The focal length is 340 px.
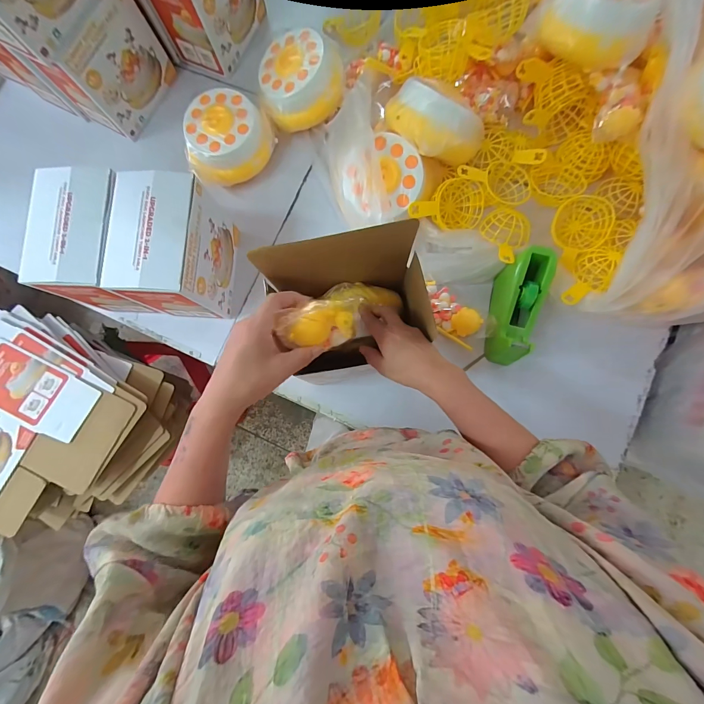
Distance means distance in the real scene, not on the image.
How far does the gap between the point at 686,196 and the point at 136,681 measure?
834 mm

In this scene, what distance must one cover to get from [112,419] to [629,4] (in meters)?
1.12

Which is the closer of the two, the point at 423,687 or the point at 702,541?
the point at 423,687

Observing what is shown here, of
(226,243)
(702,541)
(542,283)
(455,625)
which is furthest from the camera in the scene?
(702,541)

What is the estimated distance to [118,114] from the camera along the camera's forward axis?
675 millimetres

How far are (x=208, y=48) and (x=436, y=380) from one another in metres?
0.79

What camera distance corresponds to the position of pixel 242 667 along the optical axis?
0.589ft

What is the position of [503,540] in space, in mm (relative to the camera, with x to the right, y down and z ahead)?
(96, 119, 213)

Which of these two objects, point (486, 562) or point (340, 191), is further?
point (340, 191)

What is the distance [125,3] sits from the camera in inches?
23.03

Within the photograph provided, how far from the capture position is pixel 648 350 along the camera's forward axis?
24.95 inches

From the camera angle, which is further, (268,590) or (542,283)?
(542,283)

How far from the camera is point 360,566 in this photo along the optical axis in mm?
214

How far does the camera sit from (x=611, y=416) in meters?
0.65

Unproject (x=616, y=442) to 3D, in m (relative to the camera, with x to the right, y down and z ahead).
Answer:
(0.504, 0.172, 0.642)

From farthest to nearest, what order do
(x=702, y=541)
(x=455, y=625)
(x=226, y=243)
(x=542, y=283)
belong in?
(x=702, y=541), (x=226, y=243), (x=542, y=283), (x=455, y=625)

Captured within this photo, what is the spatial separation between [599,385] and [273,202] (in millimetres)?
785

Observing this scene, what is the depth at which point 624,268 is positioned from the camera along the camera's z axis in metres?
0.57

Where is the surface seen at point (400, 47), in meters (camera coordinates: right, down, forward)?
(0.094, -0.590, 0.651)

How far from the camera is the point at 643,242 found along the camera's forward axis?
54.6 cm

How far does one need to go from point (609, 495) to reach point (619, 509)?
0.042 ft

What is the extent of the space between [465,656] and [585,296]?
2.079 ft

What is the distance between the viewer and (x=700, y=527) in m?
1.27
